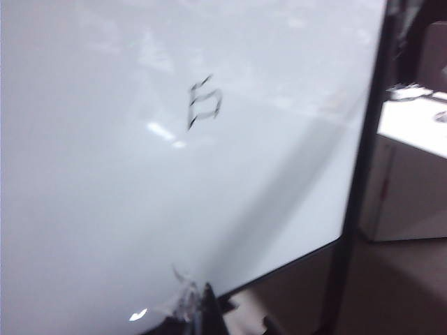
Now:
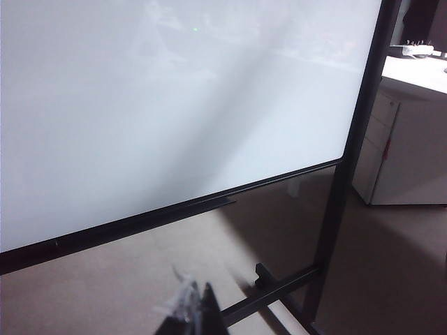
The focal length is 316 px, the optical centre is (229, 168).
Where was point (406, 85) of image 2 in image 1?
[398, 140]
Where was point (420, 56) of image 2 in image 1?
[410, 99]
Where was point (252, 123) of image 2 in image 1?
[252, 232]
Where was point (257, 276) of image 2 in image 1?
[264, 329]
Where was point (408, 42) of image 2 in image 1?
[399, 84]
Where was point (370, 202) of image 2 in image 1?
[373, 239]
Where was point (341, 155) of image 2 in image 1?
[339, 235]
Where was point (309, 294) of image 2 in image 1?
out of view
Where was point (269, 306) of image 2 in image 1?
out of view
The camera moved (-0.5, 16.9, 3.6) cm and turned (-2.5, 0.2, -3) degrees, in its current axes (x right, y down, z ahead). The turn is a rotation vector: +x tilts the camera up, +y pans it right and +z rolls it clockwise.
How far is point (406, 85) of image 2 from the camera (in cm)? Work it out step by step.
Same point in image 1: (398, 140)
Lens distortion: small
With the camera's turn undone = (398, 140) rotated by (2.5, -0.2, 3) degrees = (399, 135)
Shift in y = 135 - 85 = 50 px
Pixels from centre = 135 - 168 = -33 px
Depth = (focal length * move down - pixels from centre * move ahead) / shift = (316 * 16.9 - (-33) * 3.6) / 50 = (5340.4 - (-118.8)) / 50 = 5459.2 / 50 = 109.2 cm
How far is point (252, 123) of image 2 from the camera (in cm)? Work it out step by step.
Same point in image 1: (252, 232)
Lens distortion: small
With the camera's turn undone = (252, 232) rotated by (2.5, -0.2, 3) degrees = (248, 219)
Shift in y = 219 - 123 = 96 px
Pixels from centre = 219 - 168 = 51 px
Depth = (focal length * move down - pixels from centre * move ahead) / shift = (316 * 16.9 - 51 * 3.6) / 96 = (5340.4 - 183.6) / 96 = 5156.8 / 96 = 53.7 cm
